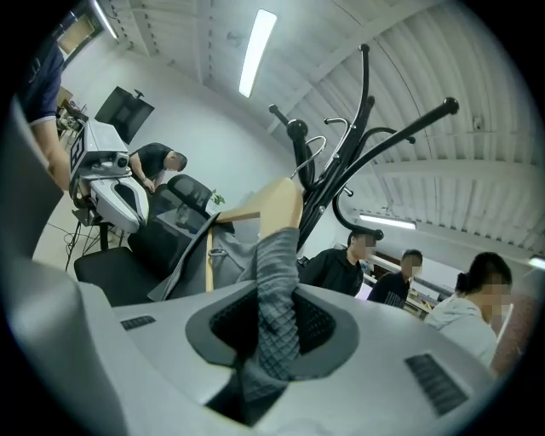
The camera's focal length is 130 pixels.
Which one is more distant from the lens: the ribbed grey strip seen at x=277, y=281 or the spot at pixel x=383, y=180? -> the spot at pixel x=383, y=180
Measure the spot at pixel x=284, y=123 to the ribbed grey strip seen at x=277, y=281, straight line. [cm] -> 30.2cm
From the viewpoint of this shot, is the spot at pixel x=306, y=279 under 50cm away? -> nope
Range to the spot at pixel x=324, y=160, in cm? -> 223.5cm
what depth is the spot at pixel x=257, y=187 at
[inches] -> 85.2in
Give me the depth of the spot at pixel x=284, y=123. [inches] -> 9.7in
